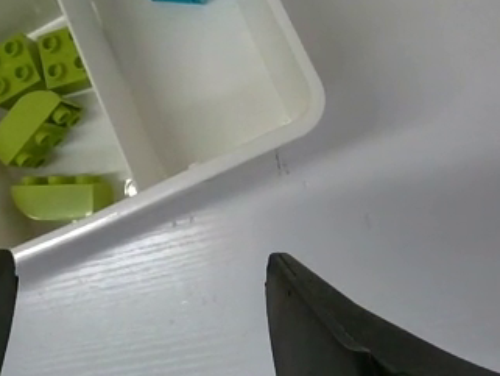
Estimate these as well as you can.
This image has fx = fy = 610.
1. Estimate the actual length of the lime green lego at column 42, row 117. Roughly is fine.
The maximum extent of the lime green lego at column 42, row 117 is roughly 0.05m.
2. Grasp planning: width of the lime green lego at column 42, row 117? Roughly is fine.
The span of the lime green lego at column 42, row 117 from edge to edge is 0.03m.
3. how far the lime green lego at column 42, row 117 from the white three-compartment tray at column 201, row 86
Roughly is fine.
The distance separating the lime green lego at column 42, row 117 and the white three-compartment tray at column 201, row 86 is roughly 0.09m.
